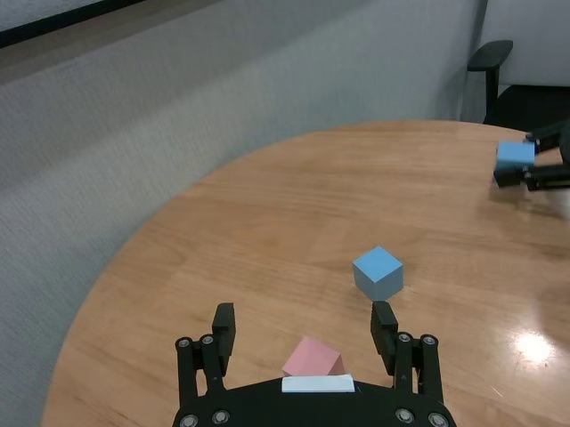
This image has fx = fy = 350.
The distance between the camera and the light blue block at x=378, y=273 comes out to 0.284 m.
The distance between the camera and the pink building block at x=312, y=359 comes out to 0.241 m.
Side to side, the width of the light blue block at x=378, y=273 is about 0.044 m.
